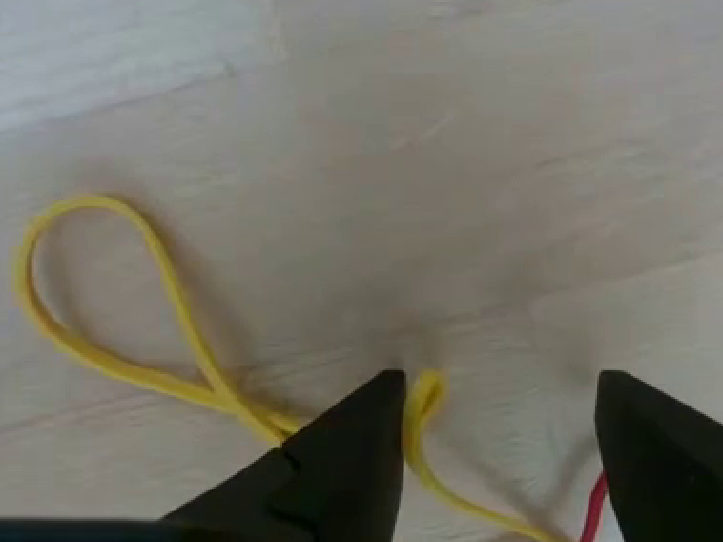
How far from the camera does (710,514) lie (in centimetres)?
6.4

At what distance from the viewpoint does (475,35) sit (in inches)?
3.76

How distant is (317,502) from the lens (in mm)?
62

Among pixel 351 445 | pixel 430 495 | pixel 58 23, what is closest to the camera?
pixel 351 445

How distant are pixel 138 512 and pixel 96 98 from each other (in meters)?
0.074

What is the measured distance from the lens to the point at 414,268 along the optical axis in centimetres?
10.5

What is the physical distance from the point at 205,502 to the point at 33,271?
62 mm

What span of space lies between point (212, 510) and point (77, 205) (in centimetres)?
6.2

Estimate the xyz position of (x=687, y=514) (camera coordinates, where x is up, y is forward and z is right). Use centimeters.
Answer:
(-2.9, 6.8, 3.9)

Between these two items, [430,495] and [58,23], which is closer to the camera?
[58,23]

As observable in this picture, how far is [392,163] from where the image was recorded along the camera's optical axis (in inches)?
3.98

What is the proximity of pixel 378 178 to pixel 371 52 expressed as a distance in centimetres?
1.9

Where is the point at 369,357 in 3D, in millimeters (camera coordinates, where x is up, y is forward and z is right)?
(-15, 110, 2)

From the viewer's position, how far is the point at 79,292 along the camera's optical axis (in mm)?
107

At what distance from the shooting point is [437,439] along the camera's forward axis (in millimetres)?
114

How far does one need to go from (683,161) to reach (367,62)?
0.181 ft

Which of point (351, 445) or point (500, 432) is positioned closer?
point (351, 445)

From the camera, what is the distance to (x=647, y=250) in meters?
0.104

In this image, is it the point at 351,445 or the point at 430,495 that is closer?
the point at 351,445

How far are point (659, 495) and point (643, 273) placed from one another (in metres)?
0.042

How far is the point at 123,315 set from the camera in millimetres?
108

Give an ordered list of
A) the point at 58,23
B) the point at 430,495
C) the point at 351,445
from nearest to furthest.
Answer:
the point at 351,445 < the point at 58,23 < the point at 430,495

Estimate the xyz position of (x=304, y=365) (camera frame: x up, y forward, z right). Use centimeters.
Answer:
(-1.7, 11.0, -1.0)
